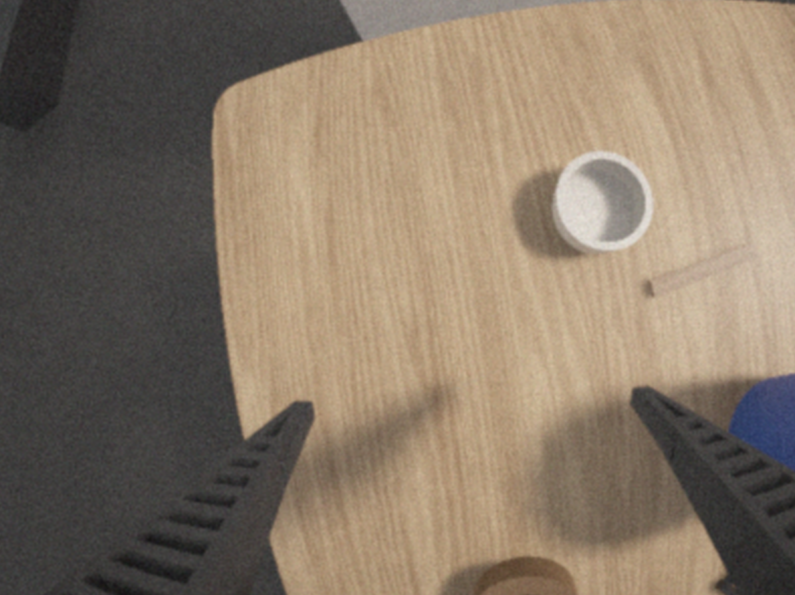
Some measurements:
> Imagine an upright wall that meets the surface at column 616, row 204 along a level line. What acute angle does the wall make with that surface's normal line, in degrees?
approx. 0 deg
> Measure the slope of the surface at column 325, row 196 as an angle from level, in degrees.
approx. 0 deg
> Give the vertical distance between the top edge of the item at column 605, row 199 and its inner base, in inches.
approx. 0.6 inches
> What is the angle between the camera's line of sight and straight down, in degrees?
approx. 13 deg
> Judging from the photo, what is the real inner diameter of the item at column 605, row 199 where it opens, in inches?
approx. 1.5 inches
